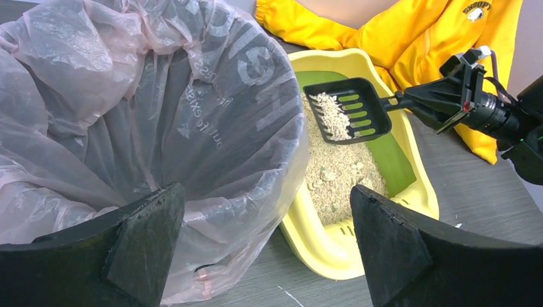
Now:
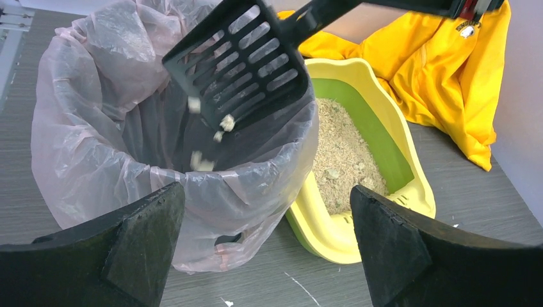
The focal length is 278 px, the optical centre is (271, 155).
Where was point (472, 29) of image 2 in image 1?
[480, 11]
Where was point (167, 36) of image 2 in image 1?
[125, 38]
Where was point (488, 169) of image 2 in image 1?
[493, 162]
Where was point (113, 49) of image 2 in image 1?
[55, 58]
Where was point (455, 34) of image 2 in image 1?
[462, 17]
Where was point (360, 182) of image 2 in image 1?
[358, 183]
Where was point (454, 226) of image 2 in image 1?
[457, 225]
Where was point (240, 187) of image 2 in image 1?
[210, 228]
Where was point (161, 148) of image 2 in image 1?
[137, 159]
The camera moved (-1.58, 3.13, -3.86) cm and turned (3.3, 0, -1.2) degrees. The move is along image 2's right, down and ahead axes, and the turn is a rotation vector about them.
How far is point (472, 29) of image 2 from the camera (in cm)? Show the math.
In image 1: (480, 11)
Lens distortion: small
Without the rotation = (480, 11) rotated by (-3.3, 0, 1.2) degrees = (477, 35)
Disparity in y = 35 - 29 = 6 px, too small to triangulate
Depth: about 64.9 cm
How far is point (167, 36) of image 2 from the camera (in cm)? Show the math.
In image 1: (125, 38)
Lens distortion: small
Without the rotation = (125, 38) rotated by (-3.3, 0, 1.2) degrees = (131, 53)
Disparity in x = 131 - 167 = -36 px
Pixels from centre = 131 - 271 = -140 px
Depth = (focal length * move right - pixels from centre * move ahead) / disparity = (278 * (-1.58) - (-140) * (-3.86)) / (-36) = (-439.24 - 540.4) / (-36) = -979.64 / (-36) = 27.2 cm
